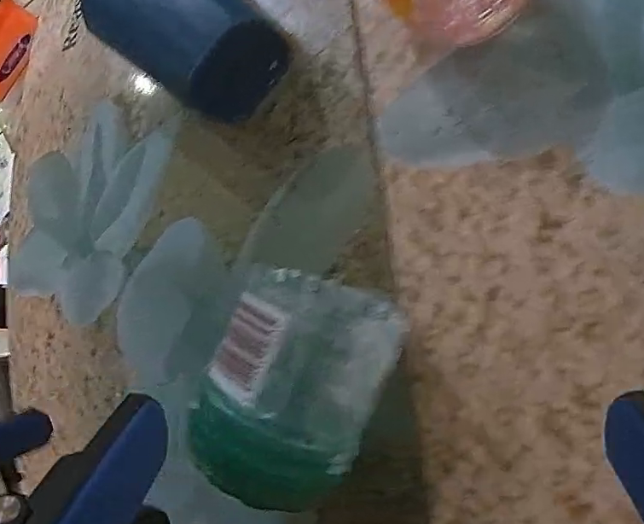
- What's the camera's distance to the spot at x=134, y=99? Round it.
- 32 cm.
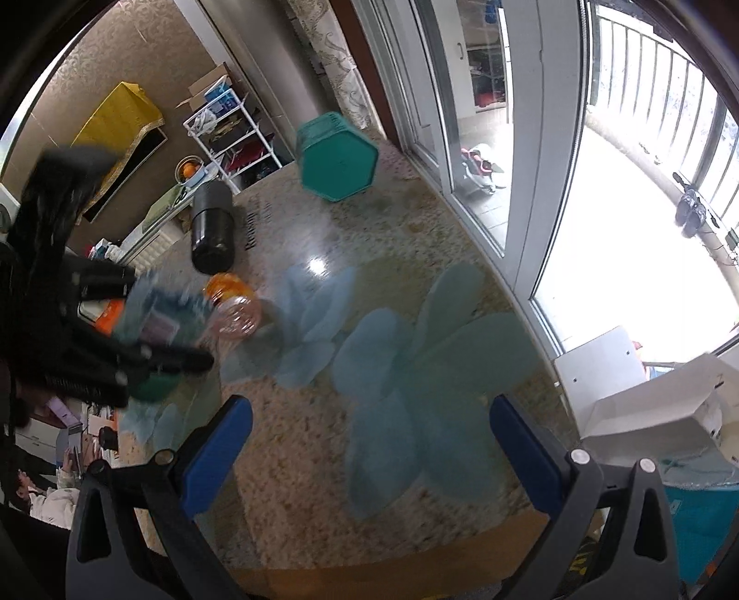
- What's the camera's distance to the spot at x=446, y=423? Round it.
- 22 cm.
